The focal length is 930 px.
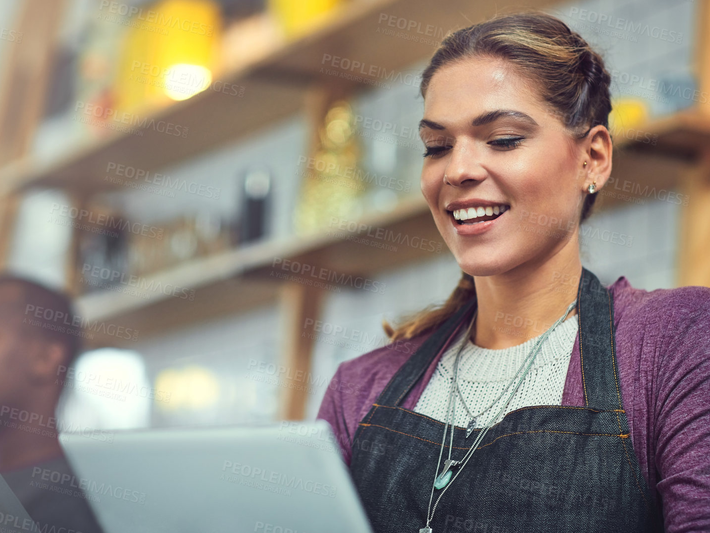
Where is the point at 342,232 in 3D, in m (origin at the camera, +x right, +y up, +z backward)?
(-0.03, 0.08, -2.34)

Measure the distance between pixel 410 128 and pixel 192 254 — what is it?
2.99ft

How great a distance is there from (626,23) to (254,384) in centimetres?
162

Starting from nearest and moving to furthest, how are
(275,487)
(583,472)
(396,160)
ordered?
(275,487) → (583,472) → (396,160)

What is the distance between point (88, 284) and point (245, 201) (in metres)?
0.92

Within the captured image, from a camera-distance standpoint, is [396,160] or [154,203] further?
[154,203]

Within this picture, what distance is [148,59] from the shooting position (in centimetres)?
321

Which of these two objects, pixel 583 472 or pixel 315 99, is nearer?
pixel 583 472

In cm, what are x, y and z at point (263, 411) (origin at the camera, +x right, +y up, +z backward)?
(-29, -46, -295)

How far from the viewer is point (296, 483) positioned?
0.91 metres

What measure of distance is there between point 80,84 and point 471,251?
2.78 meters

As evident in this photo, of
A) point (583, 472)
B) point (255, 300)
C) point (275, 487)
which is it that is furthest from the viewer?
point (255, 300)

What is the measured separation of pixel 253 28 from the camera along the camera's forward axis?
9.88 feet

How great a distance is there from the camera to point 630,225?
7.15 feet

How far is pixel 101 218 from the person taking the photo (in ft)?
11.8

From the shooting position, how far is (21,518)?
100cm

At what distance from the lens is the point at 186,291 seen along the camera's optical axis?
298 cm

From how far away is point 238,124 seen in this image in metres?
3.14

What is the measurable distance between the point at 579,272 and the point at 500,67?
12.6 inches

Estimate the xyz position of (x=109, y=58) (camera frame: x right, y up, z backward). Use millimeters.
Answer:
(-936, 793, -3541)

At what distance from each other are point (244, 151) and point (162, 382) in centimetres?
95

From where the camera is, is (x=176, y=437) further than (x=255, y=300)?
No

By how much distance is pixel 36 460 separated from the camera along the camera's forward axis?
6.99 ft
